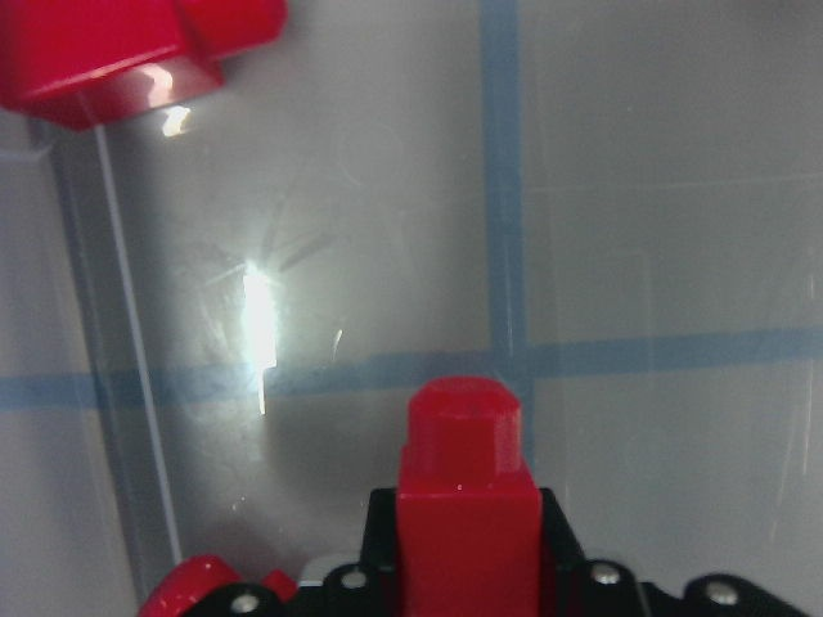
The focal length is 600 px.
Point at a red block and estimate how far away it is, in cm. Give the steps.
Location: (470, 507)
Edge pixels: (397, 497), (540, 497)
Size in the image = 540 - 397 = 143 px
Actual size: about 3.0 cm
Depth = focal length * actual size / size in the image = 600 * 3.0 / 143 = 12.6 cm
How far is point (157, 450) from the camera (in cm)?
16.0
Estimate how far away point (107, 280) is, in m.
0.151
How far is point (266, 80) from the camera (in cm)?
14.8
